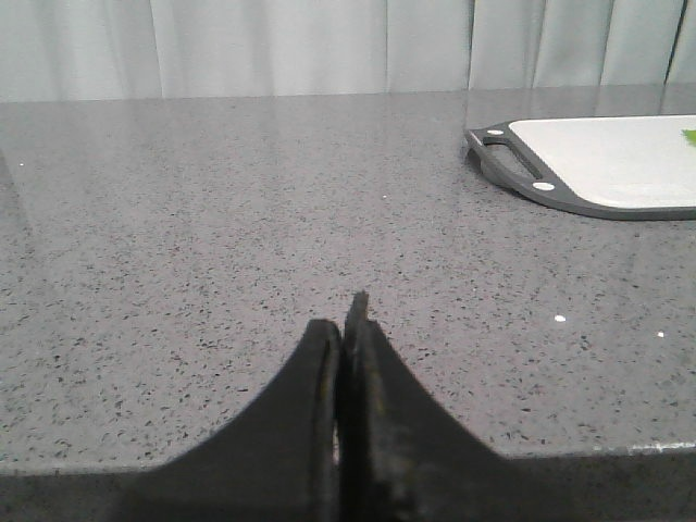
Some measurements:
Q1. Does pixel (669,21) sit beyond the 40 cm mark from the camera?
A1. yes

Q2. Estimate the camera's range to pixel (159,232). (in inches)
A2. 14.0 in

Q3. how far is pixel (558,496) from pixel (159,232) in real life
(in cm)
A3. 33.3 cm

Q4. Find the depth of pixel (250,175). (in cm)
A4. 45.4 cm

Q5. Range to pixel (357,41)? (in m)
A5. 0.724 m

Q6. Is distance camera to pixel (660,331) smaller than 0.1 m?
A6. no

